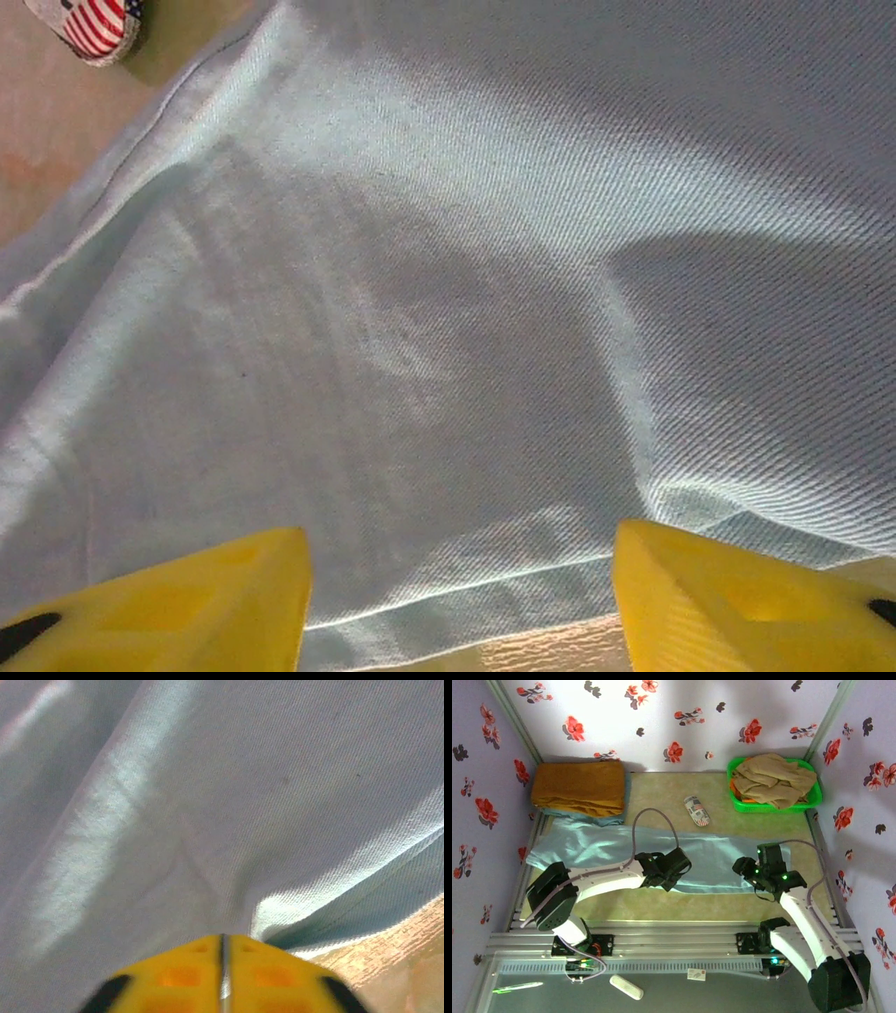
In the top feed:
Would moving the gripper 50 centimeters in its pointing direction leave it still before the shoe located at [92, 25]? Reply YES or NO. NO
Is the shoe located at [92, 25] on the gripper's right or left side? Left
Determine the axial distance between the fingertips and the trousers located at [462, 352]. 3.8 inches
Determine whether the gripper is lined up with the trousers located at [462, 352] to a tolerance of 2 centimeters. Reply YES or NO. YES
